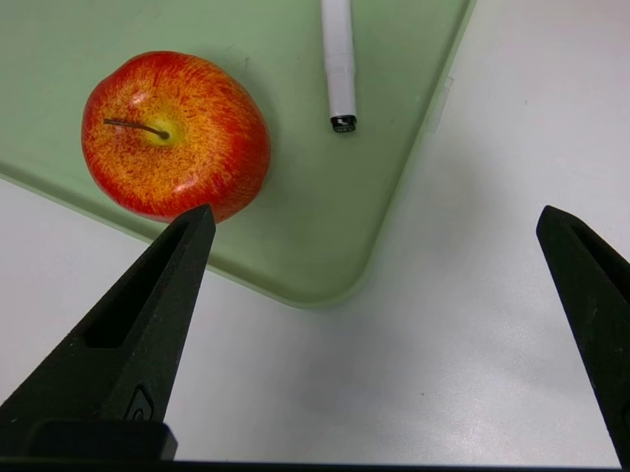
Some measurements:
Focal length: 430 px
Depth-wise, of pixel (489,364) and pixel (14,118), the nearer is pixel (489,364).
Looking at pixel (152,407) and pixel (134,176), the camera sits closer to pixel (152,407).
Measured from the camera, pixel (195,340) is 24.5 centimeters away.
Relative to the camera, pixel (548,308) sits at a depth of 20.3 centimeters.
